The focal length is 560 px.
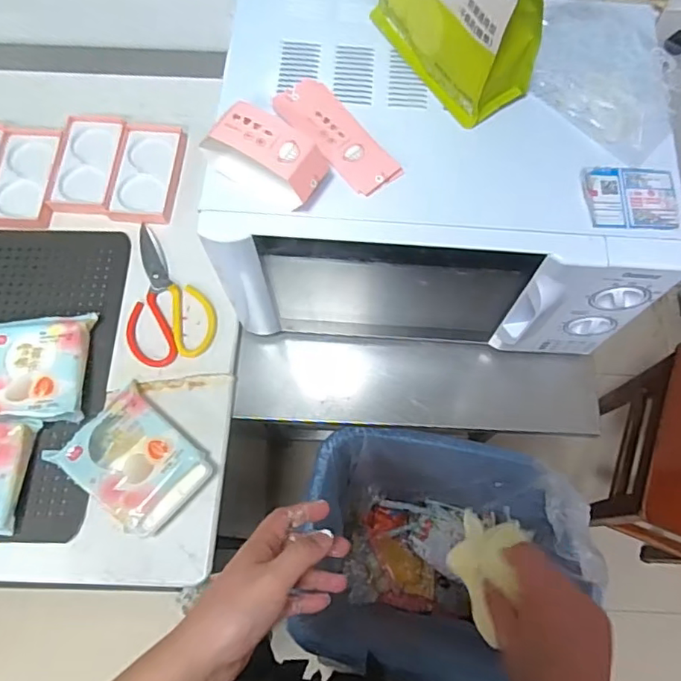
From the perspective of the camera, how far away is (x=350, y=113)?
21.16 inches

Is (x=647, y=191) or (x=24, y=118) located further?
(x=24, y=118)

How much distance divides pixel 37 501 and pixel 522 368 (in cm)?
61.0

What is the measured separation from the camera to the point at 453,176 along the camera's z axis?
524 millimetres

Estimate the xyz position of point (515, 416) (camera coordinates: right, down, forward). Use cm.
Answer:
(23.6, 10.2, 73.9)

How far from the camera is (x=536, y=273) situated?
1.720 ft

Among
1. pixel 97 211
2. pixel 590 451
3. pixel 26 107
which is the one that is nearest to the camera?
pixel 97 211

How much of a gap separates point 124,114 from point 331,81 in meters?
0.45

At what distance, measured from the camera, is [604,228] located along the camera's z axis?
49.7cm

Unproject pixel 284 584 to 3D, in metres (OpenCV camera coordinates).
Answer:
(-0.040, 0.176, 0.406)

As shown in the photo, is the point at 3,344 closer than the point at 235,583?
No

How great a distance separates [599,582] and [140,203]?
0.91 meters

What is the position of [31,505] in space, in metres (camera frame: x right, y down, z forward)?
(-0.347, 0.186, 0.651)

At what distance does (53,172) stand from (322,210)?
0.50m

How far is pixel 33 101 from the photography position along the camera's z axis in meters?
0.88

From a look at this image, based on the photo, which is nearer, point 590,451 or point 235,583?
point 235,583

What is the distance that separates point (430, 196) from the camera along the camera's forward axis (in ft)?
1.70

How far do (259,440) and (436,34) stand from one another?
1.00 m

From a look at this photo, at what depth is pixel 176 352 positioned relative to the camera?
2.360 feet

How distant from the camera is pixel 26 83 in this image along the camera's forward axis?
2.826 feet

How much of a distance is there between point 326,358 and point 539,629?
16.15 inches

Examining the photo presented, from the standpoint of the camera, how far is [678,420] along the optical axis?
1119 millimetres

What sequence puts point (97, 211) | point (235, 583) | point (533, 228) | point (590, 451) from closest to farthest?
1. point (235, 583)
2. point (533, 228)
3. point (97, 211)
4. point (590, 451)
